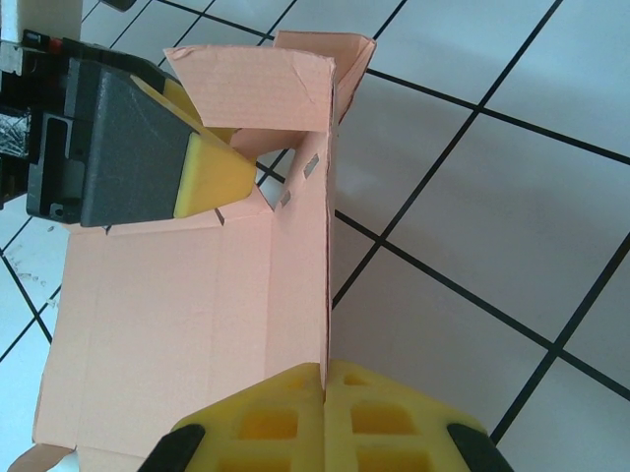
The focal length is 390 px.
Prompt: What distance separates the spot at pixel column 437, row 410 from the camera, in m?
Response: 0.067 meters.

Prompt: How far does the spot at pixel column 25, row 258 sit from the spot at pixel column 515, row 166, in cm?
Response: Around 39.6 centimeters, point to point.

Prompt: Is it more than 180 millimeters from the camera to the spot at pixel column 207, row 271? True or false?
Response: true

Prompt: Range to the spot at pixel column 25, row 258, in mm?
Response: The camera is 344 millimeters from the spot at pixel column 25, row 258.

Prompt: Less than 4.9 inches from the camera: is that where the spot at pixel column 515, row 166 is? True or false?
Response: false

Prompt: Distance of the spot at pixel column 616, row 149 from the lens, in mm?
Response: Close to 195 millimeters.

